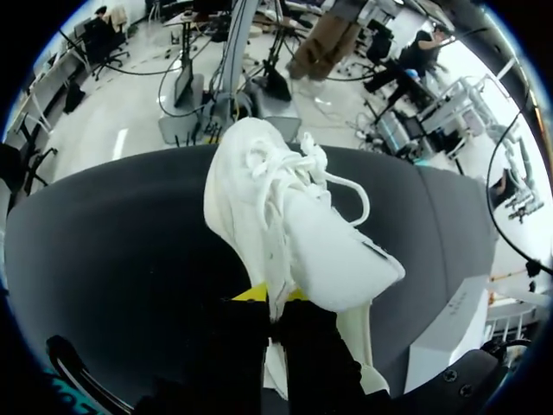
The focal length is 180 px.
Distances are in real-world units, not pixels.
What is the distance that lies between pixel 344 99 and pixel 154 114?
1931 millimetres

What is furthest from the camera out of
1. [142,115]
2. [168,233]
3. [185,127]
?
[142,115]

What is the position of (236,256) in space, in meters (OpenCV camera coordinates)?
(-0.043, 0.046, 0.184)

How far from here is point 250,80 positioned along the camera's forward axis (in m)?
0.88

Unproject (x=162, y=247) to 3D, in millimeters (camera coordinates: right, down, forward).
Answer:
(-122, 38, 165)

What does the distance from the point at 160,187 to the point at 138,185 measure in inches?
1.30

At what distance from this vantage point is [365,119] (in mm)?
1682

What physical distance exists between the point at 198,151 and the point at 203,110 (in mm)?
770

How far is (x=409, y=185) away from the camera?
319 mm

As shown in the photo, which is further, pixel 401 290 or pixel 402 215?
pixel 402 215

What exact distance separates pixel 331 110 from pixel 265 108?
1024mm

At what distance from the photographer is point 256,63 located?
4.964 feet

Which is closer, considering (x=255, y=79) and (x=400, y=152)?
(x=255, y=79)

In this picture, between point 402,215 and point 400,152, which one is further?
point 400,152

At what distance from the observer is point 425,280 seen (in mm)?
254

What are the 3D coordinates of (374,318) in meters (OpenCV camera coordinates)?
(0.140, 0.154, 0.204)

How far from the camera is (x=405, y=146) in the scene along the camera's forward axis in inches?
52.40

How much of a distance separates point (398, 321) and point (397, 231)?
0.16 metres

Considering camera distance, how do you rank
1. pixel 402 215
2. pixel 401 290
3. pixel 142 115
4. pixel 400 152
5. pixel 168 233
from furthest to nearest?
pixel 400 152 > pixel 142 115 > pixel 402 215 > pixel 401 290 > pixel 168 233

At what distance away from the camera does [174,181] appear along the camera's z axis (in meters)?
0.19

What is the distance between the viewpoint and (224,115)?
0.94 metres

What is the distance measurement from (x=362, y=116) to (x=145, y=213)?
217.3 cm

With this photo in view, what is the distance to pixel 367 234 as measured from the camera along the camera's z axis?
0.24 meters
